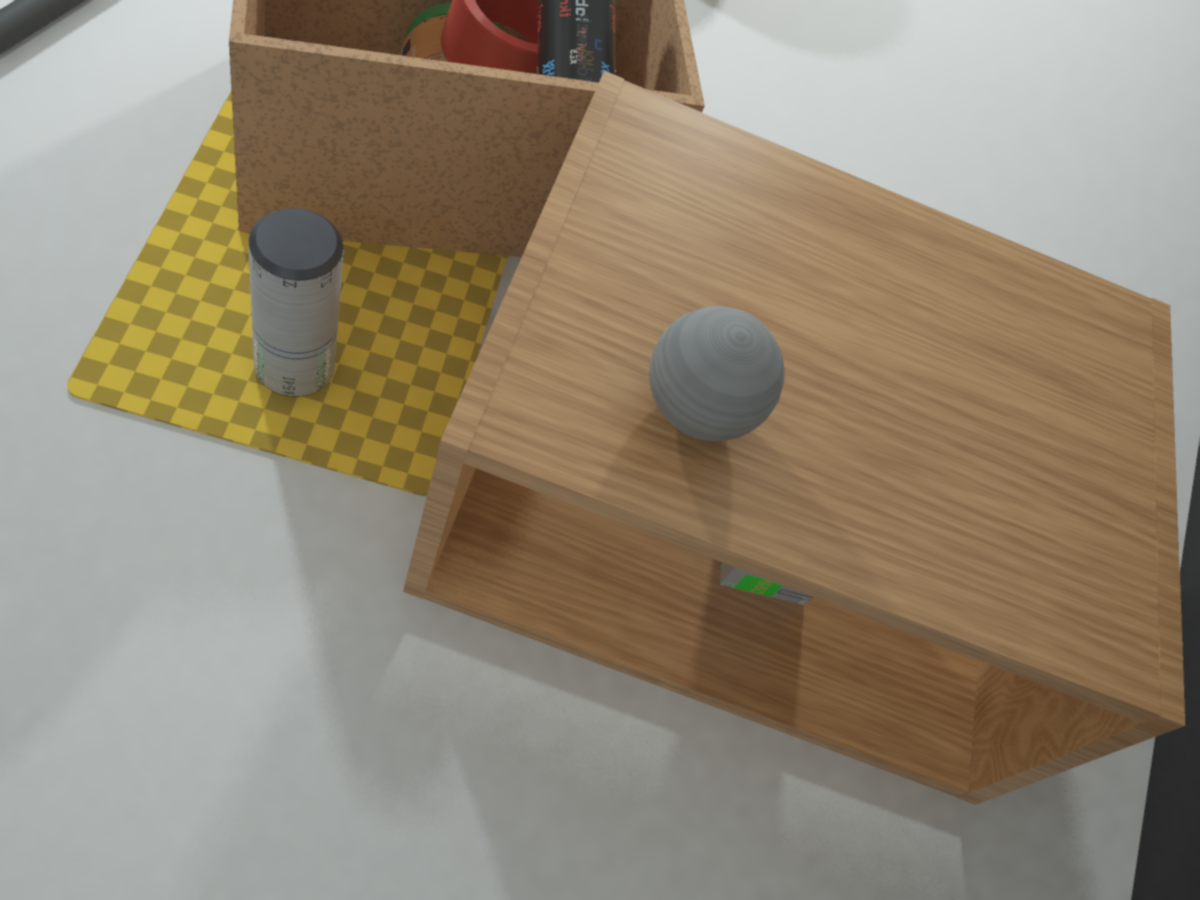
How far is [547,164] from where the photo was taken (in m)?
0.736

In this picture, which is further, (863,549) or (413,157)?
(413,157)

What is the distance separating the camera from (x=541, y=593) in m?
0.675

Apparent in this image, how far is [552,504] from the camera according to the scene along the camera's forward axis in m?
0.709

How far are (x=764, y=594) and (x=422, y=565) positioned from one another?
9.24 inches

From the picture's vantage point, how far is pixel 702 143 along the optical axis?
0.655 meters

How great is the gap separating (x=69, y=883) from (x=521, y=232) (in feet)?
1.669

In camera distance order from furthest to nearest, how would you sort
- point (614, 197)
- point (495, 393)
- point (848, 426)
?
point (614, 197) > point (848, 426) > point (495, 393)

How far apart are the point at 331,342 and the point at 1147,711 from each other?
51.2 cm

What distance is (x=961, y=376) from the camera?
0.613 m

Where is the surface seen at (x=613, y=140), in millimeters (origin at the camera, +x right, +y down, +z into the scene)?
(8, -186, 637)

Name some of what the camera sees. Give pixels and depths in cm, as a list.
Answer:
- ball (716, 373): 49.2 cm

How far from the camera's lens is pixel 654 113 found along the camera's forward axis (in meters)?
0.658

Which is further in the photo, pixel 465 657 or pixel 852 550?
pixel 465 657

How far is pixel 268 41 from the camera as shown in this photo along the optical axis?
0.632m

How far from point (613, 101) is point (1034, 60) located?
2.301 ft

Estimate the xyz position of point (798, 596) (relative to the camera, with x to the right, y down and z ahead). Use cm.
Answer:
(13.3, 9.8, 70.9)

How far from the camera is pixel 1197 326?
99.0cm
